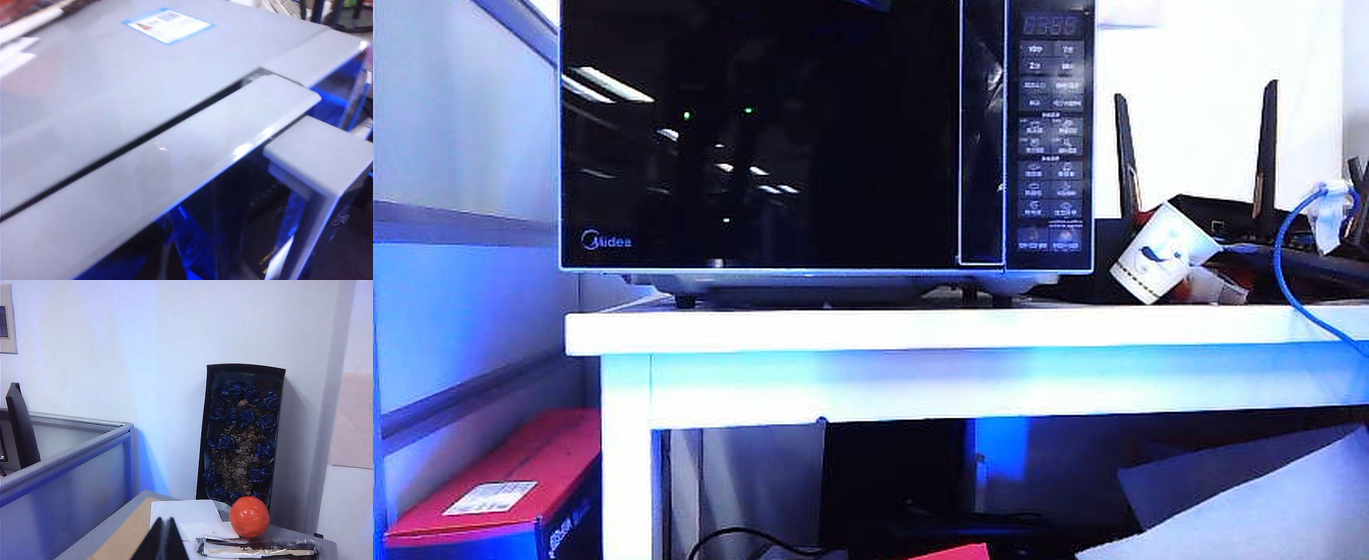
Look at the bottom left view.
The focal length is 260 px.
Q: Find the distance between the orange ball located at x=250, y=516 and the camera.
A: 49.5 cm.
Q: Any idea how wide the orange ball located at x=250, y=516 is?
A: 7.7 cm.
